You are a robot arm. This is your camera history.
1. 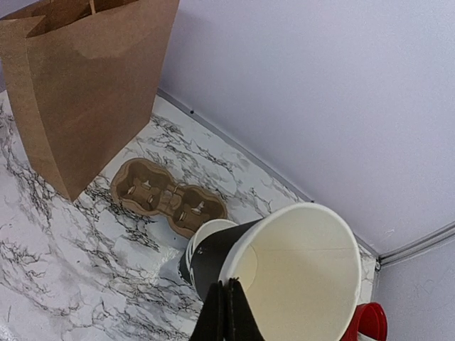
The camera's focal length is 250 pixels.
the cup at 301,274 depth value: 15 cm.
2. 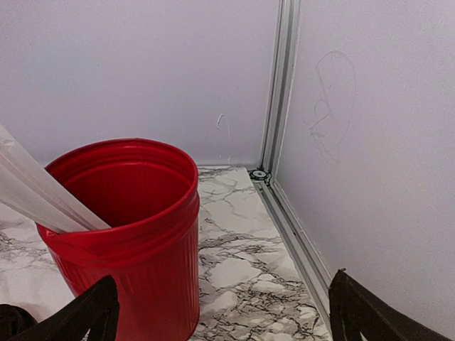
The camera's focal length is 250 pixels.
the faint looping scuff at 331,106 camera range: 32 cm.
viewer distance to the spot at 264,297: 23 cm.
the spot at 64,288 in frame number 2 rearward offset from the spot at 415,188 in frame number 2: 3 cm.
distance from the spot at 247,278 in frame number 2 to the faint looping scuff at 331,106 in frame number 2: 25 cm.
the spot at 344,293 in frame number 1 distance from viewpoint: 12 cm.
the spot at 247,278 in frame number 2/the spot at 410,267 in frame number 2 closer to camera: The spot at 410,267 in frame number 2.
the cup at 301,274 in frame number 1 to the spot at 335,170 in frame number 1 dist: 47 cm.
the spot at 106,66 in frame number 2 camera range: 40 cm.
